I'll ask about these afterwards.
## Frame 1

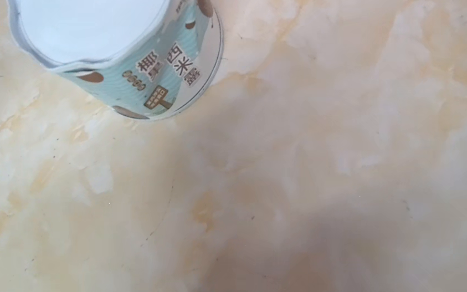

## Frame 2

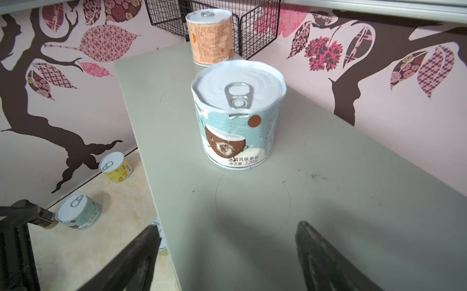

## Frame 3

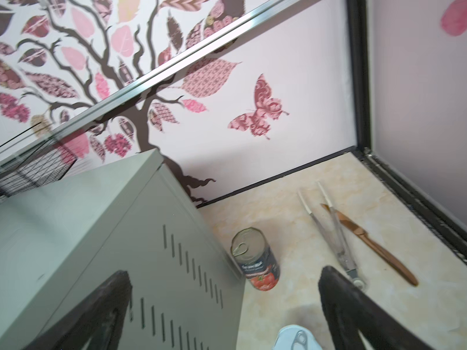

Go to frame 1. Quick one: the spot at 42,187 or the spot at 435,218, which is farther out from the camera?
The spot at 42,187
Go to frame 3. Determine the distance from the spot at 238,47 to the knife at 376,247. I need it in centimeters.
51.9 cm
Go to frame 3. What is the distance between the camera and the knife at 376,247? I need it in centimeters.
40.0 cm
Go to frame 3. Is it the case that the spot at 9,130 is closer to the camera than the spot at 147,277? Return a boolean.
False
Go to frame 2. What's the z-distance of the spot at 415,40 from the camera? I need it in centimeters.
29.8 cm
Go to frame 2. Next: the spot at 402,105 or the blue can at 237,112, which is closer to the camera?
The blue can at 237,112
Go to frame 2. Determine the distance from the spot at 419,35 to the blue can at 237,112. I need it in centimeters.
41.2 cm
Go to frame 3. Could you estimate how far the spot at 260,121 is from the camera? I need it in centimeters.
61.1 cm
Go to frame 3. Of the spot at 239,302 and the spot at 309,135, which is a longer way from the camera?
The spot at 309,135
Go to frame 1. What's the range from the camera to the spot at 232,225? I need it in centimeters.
16.6 cm
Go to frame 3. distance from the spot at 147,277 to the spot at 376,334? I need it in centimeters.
22.7 cm
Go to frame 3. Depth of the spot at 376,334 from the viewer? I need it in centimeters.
6.6 cm
